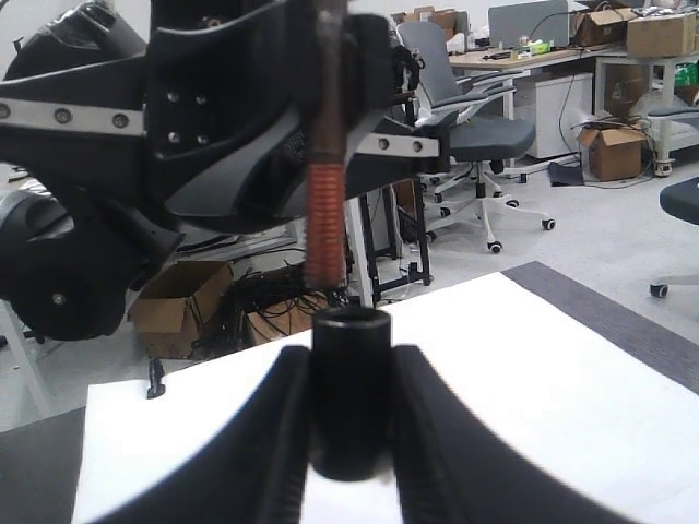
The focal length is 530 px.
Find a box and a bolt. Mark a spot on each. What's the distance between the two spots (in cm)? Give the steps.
Box: at (173, 311), depth ~ 202.1 cm
Bolt: at (120, 120), depth ~ 16.2 cm
Offset in the image plane ~ 67.1 cm
Depth offset = 202.1 - 16.2 = 185.9 cm
Distance = sqrt(offset in the image plane**2 + depth offset**2) = sqrt(67.1**2 + 185.9**2) = 197.6 cm
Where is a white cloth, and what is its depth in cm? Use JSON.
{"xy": [609, 426], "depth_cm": 51.3}
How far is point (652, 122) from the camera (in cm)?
307.1
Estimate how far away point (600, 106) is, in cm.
344.9
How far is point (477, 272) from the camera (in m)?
2.379
